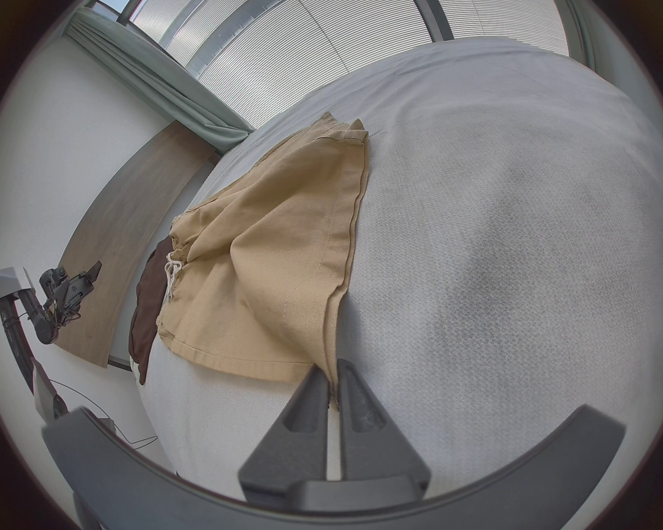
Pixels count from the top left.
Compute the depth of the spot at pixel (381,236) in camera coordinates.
11.2 centimetres
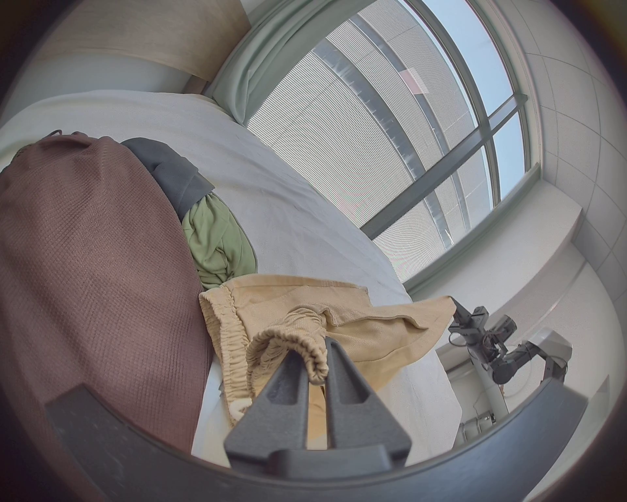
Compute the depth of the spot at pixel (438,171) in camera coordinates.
117.2 centimetres
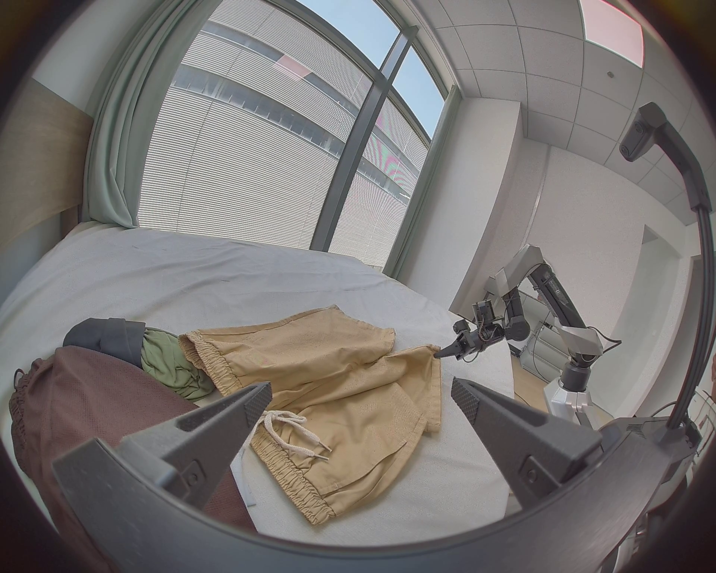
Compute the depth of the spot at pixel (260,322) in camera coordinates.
41.9 centimetres
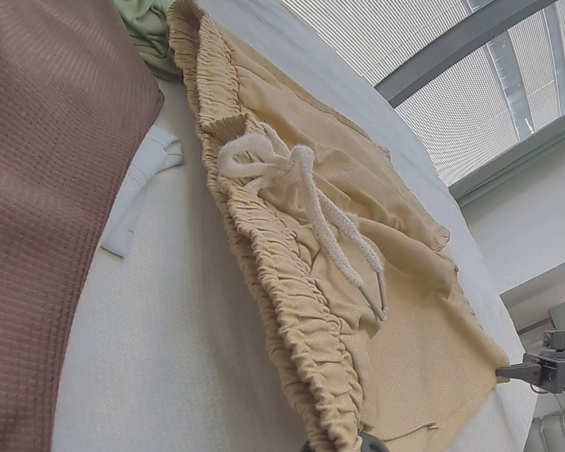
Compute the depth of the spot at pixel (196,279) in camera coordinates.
13.9 centimetres
